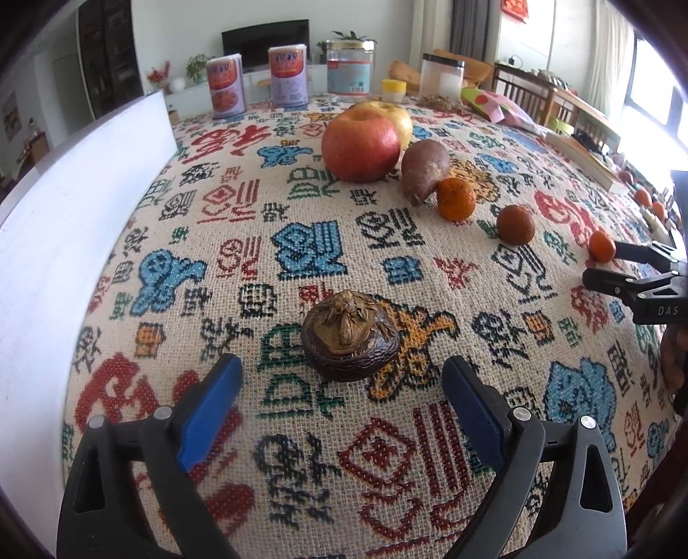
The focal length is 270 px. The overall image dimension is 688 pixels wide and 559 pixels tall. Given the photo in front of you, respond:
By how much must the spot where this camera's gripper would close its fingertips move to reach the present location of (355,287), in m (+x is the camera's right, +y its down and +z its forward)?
(0.008, -0.034, 0.015)

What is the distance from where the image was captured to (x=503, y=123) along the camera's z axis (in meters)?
0.406

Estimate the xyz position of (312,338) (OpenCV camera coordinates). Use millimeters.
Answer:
(-11, 21, 102)

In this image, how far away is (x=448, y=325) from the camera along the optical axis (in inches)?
5.08

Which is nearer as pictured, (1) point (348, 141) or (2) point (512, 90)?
(1) point (348, 141)

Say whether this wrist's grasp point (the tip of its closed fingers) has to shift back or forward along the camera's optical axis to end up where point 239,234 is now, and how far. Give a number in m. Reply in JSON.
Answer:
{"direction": "forward", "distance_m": 0.043}

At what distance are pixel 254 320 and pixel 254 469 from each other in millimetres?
74

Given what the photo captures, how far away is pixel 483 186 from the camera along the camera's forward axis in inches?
8.70

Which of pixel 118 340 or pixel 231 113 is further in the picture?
pixel 231 113

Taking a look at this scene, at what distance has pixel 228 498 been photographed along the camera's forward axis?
0.252ft

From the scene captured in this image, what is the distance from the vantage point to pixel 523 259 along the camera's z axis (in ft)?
0.532

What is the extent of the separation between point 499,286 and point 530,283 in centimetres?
2.9

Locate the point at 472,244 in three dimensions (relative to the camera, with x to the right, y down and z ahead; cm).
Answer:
(9.1, -2.8, 16.7)

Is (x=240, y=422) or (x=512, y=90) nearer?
(x=240, y=422)

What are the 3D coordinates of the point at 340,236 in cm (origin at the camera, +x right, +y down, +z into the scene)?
(0.0, -3.1, 17.0)

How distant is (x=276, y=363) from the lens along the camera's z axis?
11.8cm

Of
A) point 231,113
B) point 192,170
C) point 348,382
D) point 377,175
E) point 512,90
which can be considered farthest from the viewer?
point 512,90

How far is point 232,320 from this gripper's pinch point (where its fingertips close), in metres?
0.059

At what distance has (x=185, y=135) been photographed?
33.6 cm

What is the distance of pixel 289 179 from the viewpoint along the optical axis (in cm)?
21.7

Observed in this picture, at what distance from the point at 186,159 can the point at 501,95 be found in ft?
2.056

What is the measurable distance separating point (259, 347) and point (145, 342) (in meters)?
0.073

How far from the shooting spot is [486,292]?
5.60 inches

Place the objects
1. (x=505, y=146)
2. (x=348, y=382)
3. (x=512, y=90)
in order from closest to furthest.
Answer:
(x=348, y=382) < (x=505, y=146) < (x=512, y=90)

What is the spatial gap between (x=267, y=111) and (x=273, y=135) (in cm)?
13.6

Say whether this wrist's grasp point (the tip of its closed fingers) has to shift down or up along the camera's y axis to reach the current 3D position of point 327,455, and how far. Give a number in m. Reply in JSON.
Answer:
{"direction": "down", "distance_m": 0.035}

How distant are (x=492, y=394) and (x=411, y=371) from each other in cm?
4.4
